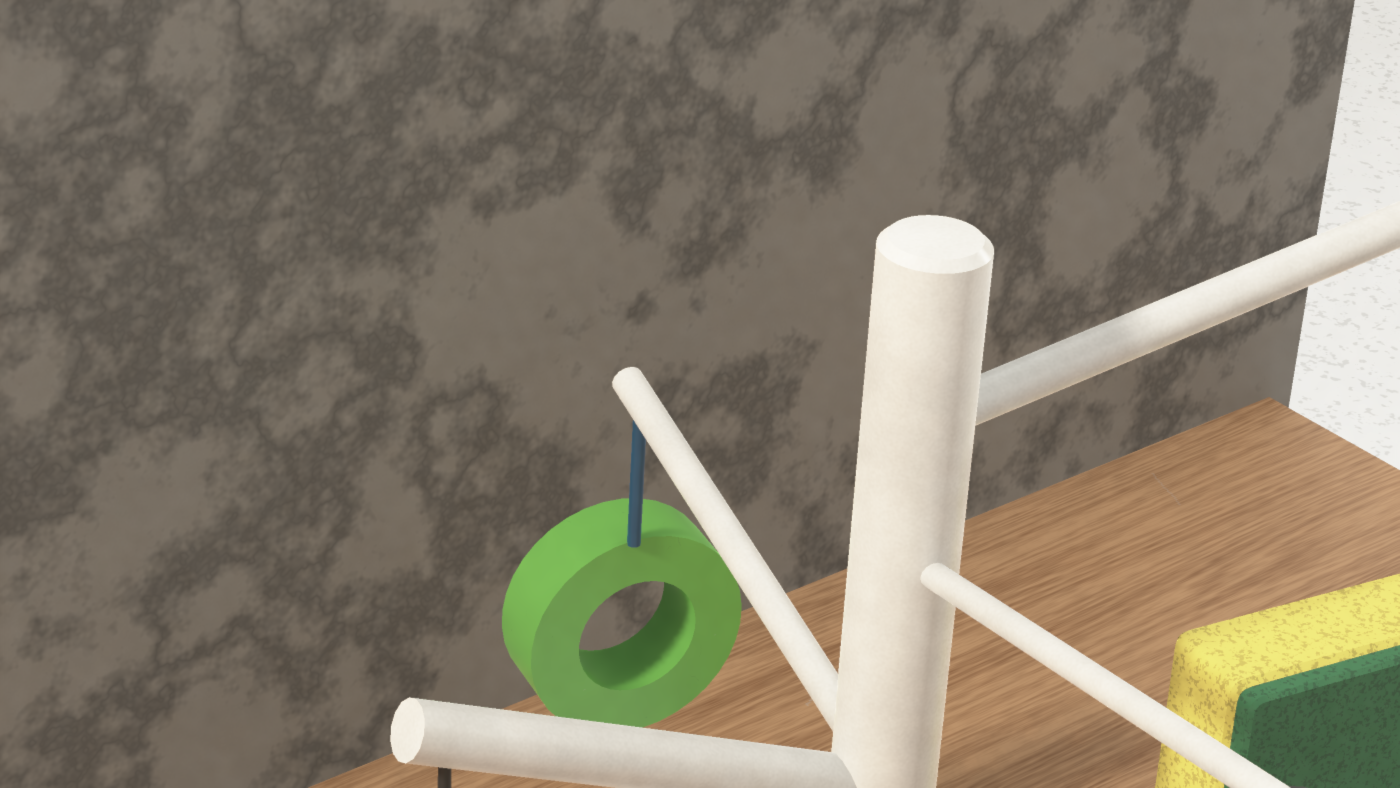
> Which is further off, the spot at (x=653, y=593) or the spot at (x=639, y=690)?
[1] the spot at (x=653, y=593)
[2] the spot at (x=639, y=690)
[1] the spot at (x=653, y=593)
> does the camera sit more than 150 cm from the spot at (x=915, y=710)
[1] No
[2] Yes
[1] No
> what is distance of the spot at (x=550, y=663) to the camera
[1] 449.9 cm
[2] 81.4 cm
[3] 143.9 cm
[4] 254.4 cm
[2] 81.4 cm
> Estimate the camera's range to the spot at (x=1011, y=244).
[1] 182.0 cm
[2] 59.6 cm
[3] 318.1 cm
[4] 104.1 cm
[4] 104.1 cm
> the depth at the spot at (x=1286, y=646)?
[1] 72.2 cm
[2] 49.6 cm
[1] 72.2 cm
